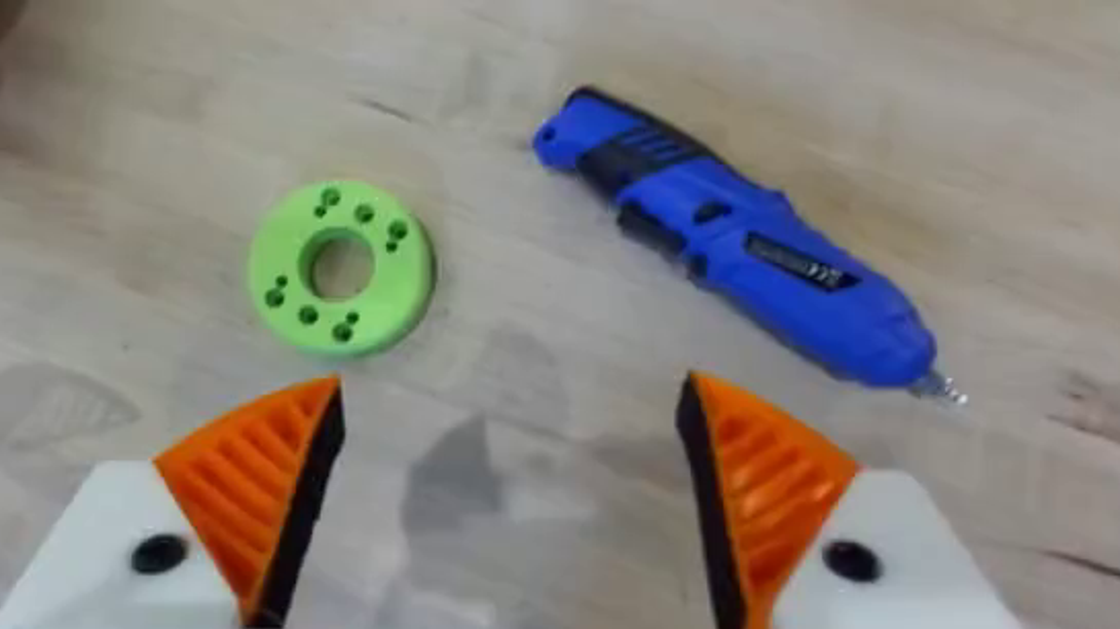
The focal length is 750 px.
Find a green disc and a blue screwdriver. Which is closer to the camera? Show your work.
Green disc: at (338, 208), depth: about 37.1 cm
Blue screwdriver: at (720, 223), depth: about 33.7 cm
Depths: 33.7 < 37.1
Closer to the camera: blue screwdriver
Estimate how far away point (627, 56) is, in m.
0.393
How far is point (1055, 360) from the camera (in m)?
0.356
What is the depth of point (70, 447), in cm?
38.5
